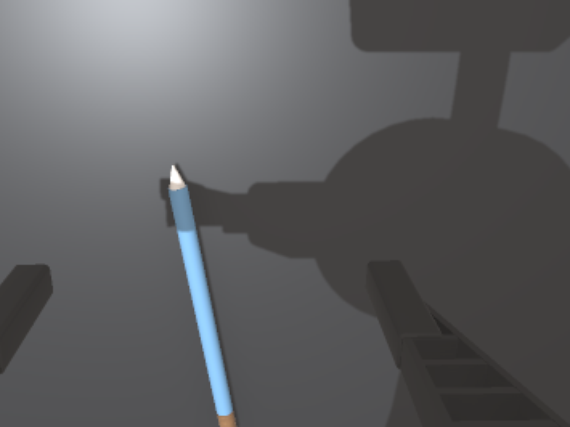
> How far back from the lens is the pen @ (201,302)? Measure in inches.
9.4 in.
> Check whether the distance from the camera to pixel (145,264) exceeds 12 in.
No.
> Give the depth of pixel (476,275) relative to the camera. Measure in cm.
24.7 cm.
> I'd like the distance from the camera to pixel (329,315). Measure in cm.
25.2 cm.
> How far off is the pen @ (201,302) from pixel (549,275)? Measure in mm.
146 mm.
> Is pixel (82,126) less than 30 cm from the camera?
Yes.
